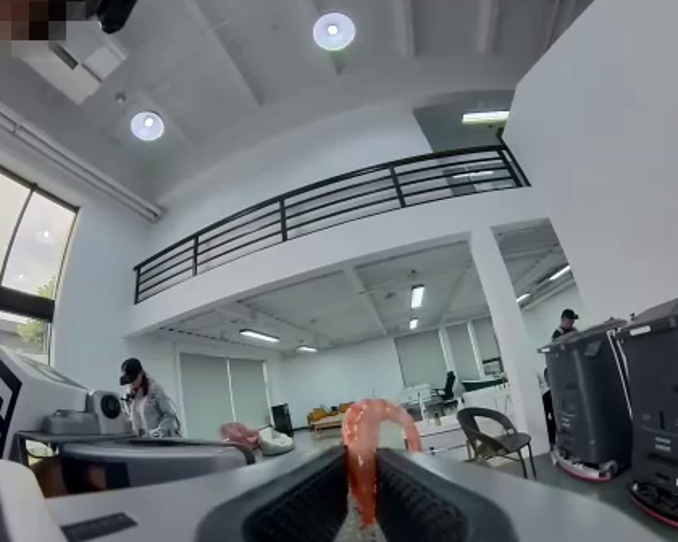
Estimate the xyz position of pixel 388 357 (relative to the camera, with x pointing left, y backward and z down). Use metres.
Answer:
(-1.251, -5.841, 2.188)

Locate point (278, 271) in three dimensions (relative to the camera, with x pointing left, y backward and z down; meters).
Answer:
(0.667, -2.702, -0.001)

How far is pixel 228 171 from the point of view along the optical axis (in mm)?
3880

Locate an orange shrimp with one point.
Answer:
(368, 450)

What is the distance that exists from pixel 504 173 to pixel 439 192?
979 millimetres

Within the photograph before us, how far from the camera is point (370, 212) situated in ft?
9.617

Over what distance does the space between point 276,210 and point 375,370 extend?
4.510 meters

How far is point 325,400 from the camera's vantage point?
5.746 m

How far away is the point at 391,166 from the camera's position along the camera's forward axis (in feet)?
10.037

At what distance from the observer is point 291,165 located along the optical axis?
3.574 meters

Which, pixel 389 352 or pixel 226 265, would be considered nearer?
pixel 226 265

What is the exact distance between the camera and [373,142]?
11.202 feet

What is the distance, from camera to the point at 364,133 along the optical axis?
3519mm

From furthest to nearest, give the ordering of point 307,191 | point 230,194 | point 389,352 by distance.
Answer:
point 389,352
point 230,194
point 307,191

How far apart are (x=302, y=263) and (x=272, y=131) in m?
2.608

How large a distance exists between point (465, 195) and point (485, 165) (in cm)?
85.7

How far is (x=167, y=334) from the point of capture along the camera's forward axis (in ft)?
12.727

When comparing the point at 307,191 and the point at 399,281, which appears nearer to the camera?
the point at 307,191
